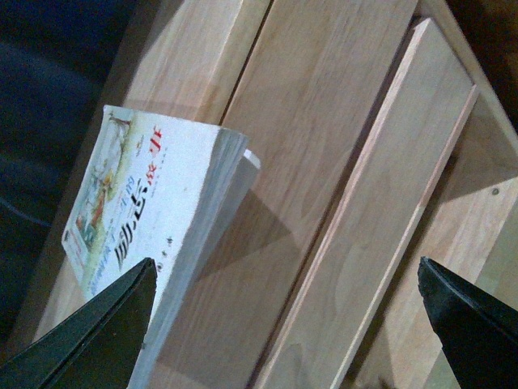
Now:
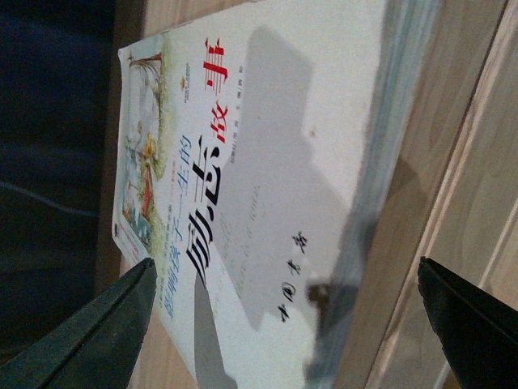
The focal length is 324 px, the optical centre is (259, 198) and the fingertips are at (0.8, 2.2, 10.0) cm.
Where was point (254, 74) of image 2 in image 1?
[171, 154]
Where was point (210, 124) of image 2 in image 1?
[146, 173]
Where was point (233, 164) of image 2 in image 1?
[151, 198]
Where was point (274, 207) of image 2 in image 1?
[163, 223]
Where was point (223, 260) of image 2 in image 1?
[134, 253]
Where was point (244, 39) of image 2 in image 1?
[171, 134]
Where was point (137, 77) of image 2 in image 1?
[112, 128]
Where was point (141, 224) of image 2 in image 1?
[88, 230]
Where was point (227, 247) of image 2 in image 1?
[137, 245]
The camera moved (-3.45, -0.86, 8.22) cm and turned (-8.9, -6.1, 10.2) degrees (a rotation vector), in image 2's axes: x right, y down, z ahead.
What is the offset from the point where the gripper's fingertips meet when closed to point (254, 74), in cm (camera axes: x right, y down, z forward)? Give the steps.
Match in image 1: (171, 154)
Lens distortion: small
With the camera's turn undone = (171, 154) rotated by (8.9, 6.1, -10.2) degrees = (194, 117)
Disparity in x = 194 - 254 = -60 px
Pixels from centre = 194 - 259 = -65 px
Depth = (focal length * move right - pixels from centre * move ahead) / disparity = (324 * (-3.45) - (-65) * 8.22) / (-60) = (-1117.8 - (-534.3)) / (-60) = -583.5 / (-60) = 9.7 cm
Right of the camera = (x - centre x) * depth / focal length = (254 - 259) * 9.7 / 324 = -0.1 cm
Down from the camera = (y - centre y) * depth / focal length = (74 - 198) * 9.7 / 324 = -3.7 cm
Offset = (right, down, depth) - fingertips = (-0.1, -3.7, 9.7) - (0.8, 2.2, 10.0) = (-0.9, -5.9, -0.3) cm
Would the fingertips close on that exact spot? no
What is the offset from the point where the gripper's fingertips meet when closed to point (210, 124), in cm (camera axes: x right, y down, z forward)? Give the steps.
Match in image 1: (146, 173)
Lens distortion: small
With the camera's turn undone = (146, 173) rotated by (8.9, 6.1, -10.2) degrees = (175, 141)
Disparity in x = 175 - 210 = -35 px
Pixels from centre = 175 - 259 = -84 px
Depth = (focal length * move right - pixels from centre * move ahead) / disparity = (324 * (-3.45) - (-84) * 8.22) / (-35) = (-1117.8 - (-690.48)) / (-35) = -427.32 / (-35) = 12.2 cm
Right of the camera = (x - centre x) * depth / focal length = (210 - 259) * 12.2 / 324 = -1.8 cm
Down from the camera = (y - centre y) * depth / focal length = (124 - 198) * 12.2 / 324 = -2.8 cm
Offset = (right, down, depth) - fingertips = (-1.8, -2.8, 12.2) - (0.8, 2.2, 10.0) = (-2.6, -5.0, 2.2) cm
Would the fingertips close on that exact spot? no
